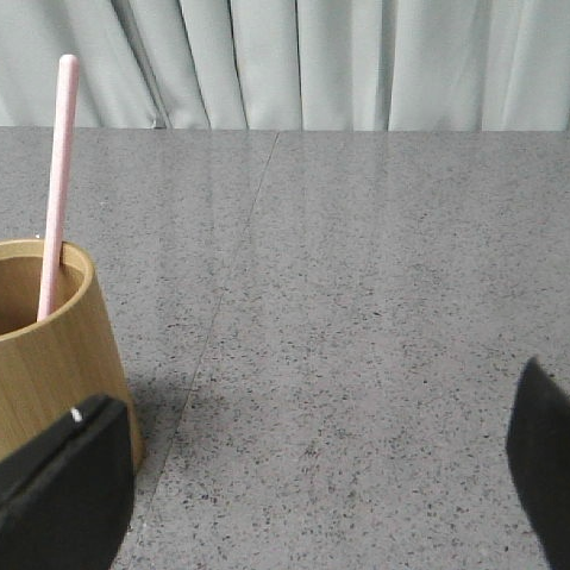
Q: How far apart are the fingertips and the pale pink chopstick @ (55, 179)?
Options: 119 mm | 36 mm | 65 mm | 215 mm
A: 215 mm
Q: Horizontal alignment with the bamboo cylinder @ (17, 346) requires moving which way, left or right?
Options: right | left
A: left
Q: What is the remaining forward travel for the fingers to reach the bamboo cylinder @ (17, 346)?
Options: 75 mm | 117 mm
A: 117 mm
